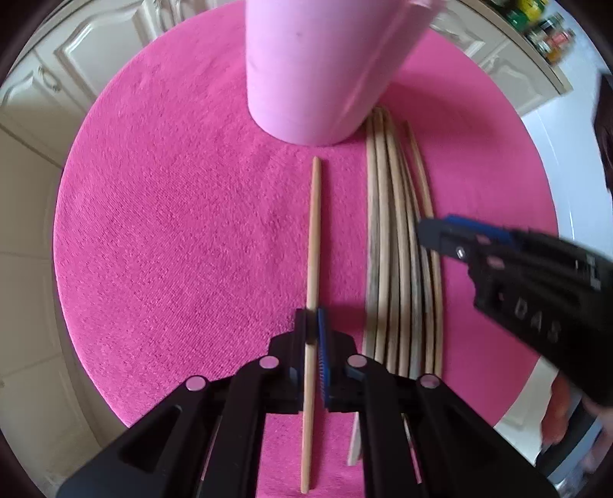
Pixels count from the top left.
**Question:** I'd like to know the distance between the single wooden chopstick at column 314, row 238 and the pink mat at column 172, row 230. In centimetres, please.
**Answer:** 7.8 cm

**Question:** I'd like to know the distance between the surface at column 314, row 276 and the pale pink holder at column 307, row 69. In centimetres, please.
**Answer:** 9.7 cm

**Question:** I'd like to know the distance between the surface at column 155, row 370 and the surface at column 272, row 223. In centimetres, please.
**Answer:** 10.9 cm

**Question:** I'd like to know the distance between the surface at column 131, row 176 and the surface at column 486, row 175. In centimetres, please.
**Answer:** 27.7 cm

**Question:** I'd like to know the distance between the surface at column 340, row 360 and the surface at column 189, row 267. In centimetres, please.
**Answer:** 8.7 cm

